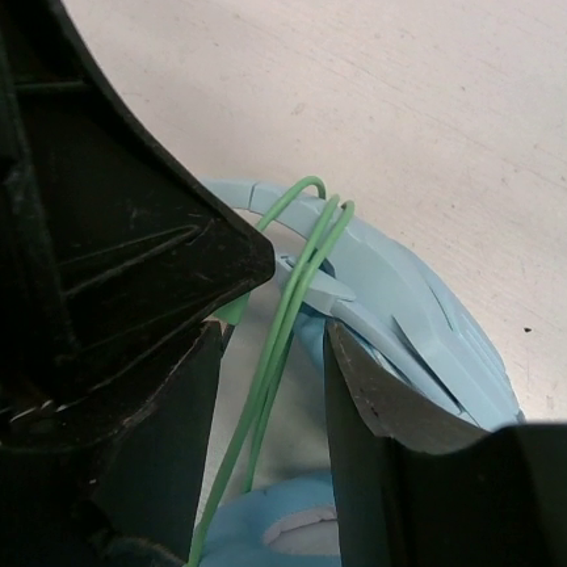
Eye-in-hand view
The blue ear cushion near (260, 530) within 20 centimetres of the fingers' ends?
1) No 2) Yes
2
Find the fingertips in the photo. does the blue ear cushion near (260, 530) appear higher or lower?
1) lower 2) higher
1
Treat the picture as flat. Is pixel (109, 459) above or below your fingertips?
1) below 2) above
1
